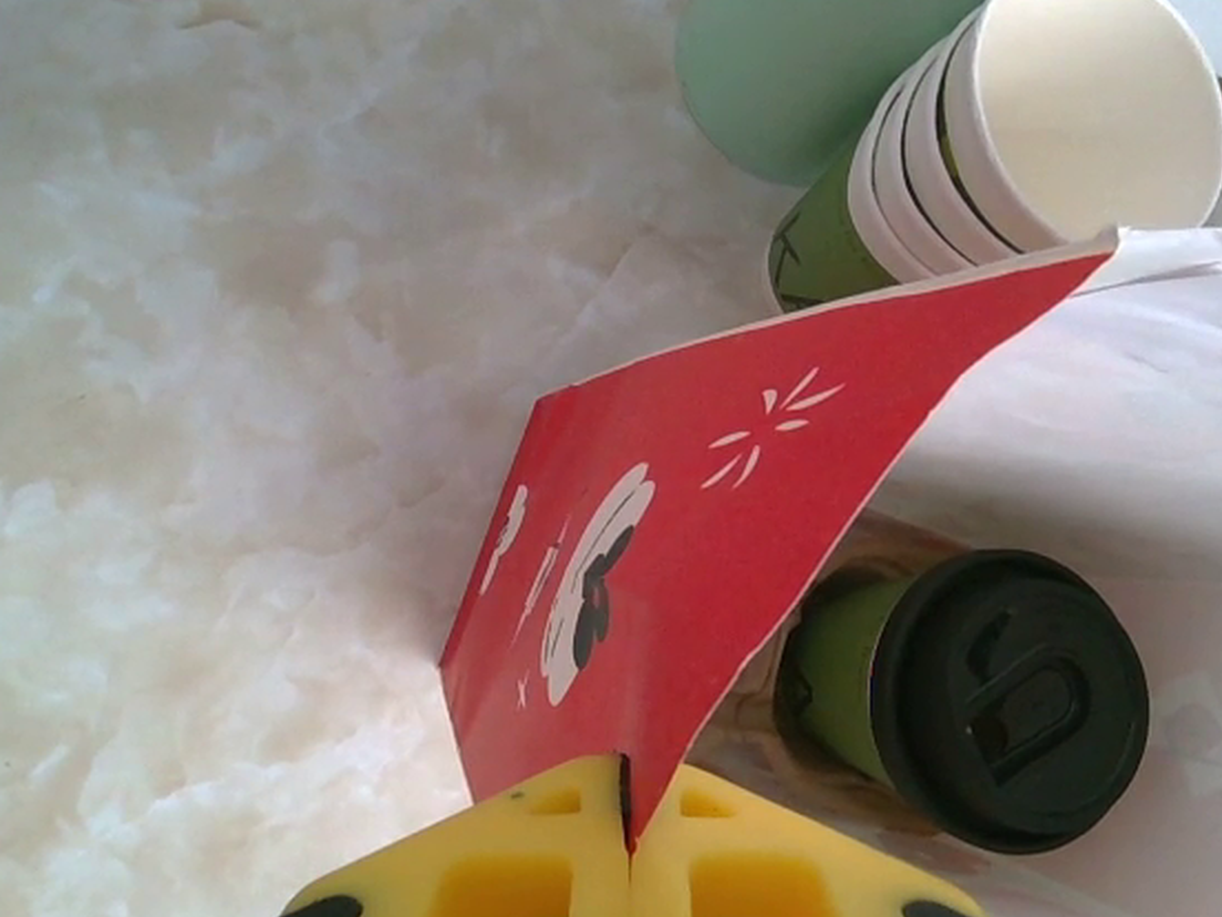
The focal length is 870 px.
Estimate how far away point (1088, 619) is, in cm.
25.0
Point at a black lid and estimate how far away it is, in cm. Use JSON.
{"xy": [1010, 707], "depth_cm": 24.2}
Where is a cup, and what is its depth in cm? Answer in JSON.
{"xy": [1079, 105], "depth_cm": 23.7}
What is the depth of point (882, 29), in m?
0.279
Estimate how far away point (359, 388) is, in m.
0.328
